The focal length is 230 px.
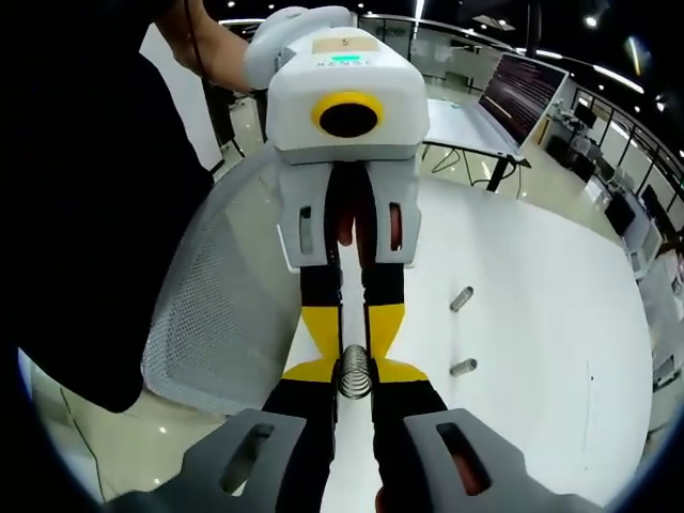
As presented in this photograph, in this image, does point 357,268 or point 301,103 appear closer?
point 301,103

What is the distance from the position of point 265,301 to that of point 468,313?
315 millimetres

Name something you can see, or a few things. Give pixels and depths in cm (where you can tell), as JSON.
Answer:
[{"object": "spring", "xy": [355, 370], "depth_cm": 10.9}, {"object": "mesh chair", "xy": [226, 310]}]

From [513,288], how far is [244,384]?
1.482 feet

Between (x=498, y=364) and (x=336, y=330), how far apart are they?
290mm

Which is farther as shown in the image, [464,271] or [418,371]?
[464,271]

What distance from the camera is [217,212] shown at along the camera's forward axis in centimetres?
24.8

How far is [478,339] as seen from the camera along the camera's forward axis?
28.6 centimetres

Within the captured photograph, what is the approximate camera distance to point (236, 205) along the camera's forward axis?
0.283 meters

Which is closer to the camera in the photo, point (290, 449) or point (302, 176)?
point (290, 449)

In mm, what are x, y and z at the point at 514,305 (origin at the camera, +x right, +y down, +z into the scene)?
(285, 76, 314)

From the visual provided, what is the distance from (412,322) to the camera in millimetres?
306

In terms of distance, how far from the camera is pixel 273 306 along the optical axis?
0.339 metres

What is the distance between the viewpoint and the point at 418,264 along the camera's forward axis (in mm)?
365

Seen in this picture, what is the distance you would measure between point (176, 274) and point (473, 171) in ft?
7.842

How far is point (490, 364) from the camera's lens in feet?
0.854

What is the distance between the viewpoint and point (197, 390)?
6.05 inches

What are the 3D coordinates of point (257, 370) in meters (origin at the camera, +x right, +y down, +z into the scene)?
(-0.124, 0.144, 0.256)
